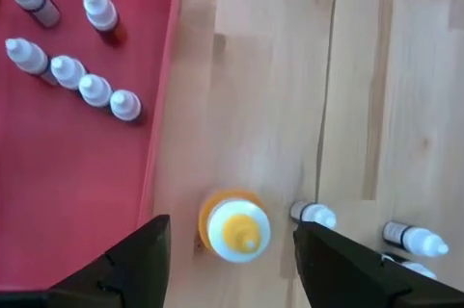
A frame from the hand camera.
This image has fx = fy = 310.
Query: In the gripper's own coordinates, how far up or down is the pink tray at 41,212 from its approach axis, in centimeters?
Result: It's 4.5 centimeters down in the gripper's frame.
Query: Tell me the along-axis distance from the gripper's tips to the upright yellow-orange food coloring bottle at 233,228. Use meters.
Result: That'd be 0.016 meters.
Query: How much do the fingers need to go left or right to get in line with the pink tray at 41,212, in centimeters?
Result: Looks like 13.0 centimeters to the left.
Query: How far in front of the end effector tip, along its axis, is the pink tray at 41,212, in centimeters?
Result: Around 10.4 centimeters forward.
